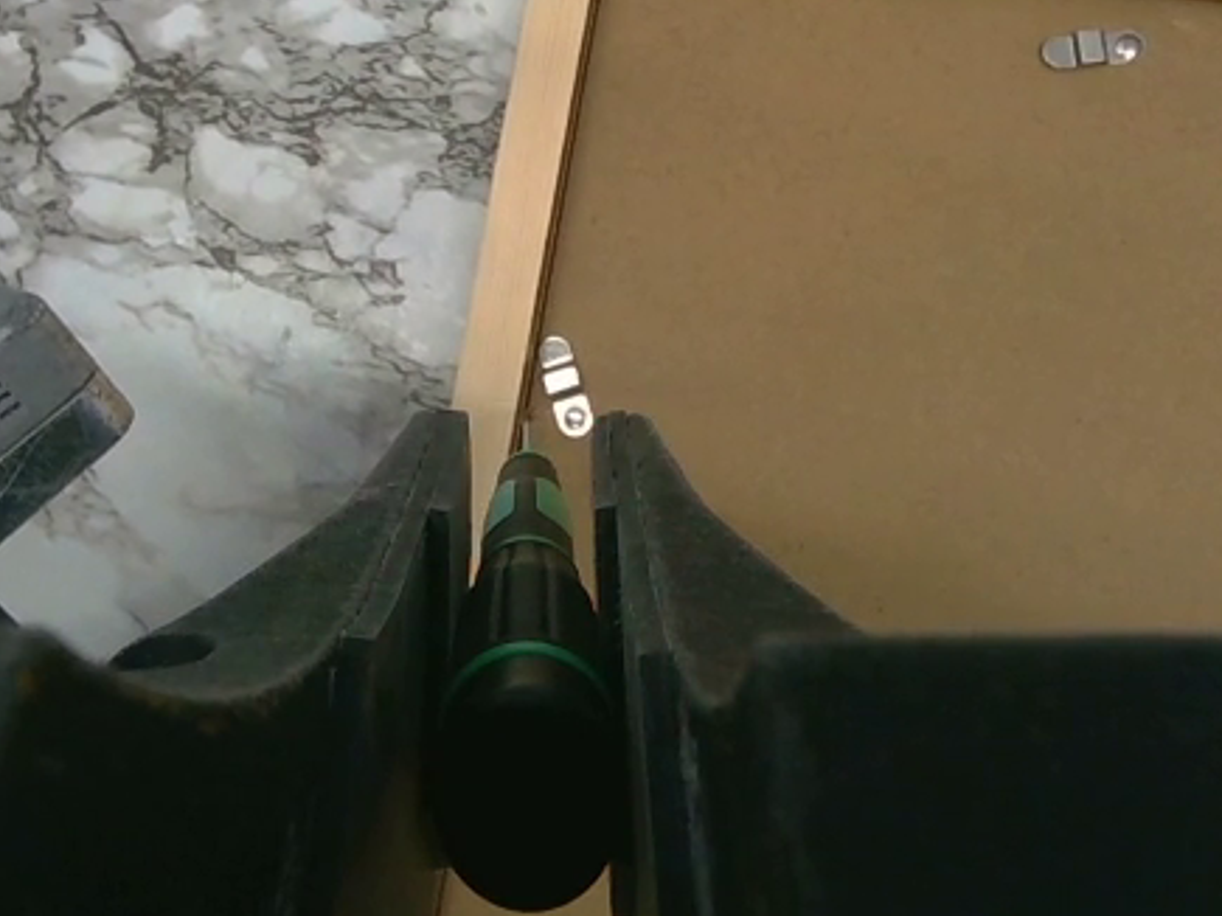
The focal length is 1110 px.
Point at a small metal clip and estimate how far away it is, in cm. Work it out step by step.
Pixel: (1088, 49)
Endpoints: (1040, 53), (1143, 42)
Span in the image = sqrt((1143 - 1040)^2 + (53 - 42)^2) = 104 px
Actual span ≈ 2.4 cm
Distance from the camera = focal length * actual span / span in the image = 1110 * 2.4 / 104 = 25.6 cm
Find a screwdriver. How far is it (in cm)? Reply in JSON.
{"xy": [526, 760], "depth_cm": 8.7}
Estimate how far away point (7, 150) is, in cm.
28.7
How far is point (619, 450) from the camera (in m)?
0.124
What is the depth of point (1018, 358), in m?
0.243
